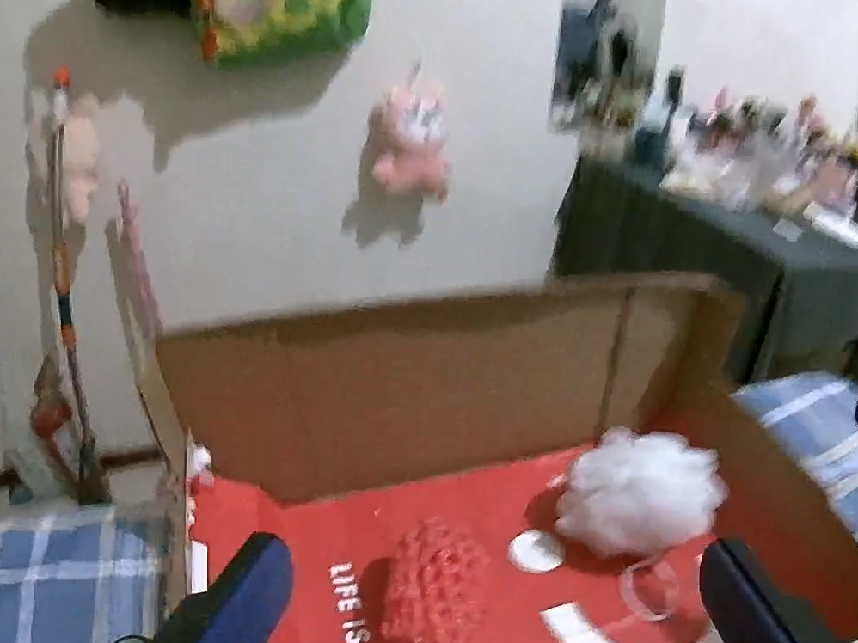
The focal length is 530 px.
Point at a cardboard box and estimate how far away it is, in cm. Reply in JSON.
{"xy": [356, 400], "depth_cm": 29.7}
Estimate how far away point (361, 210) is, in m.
1.097
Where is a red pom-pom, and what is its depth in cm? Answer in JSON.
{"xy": [437, 586], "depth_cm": 23.8}
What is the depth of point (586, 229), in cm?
122.2
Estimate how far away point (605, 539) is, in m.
0.295
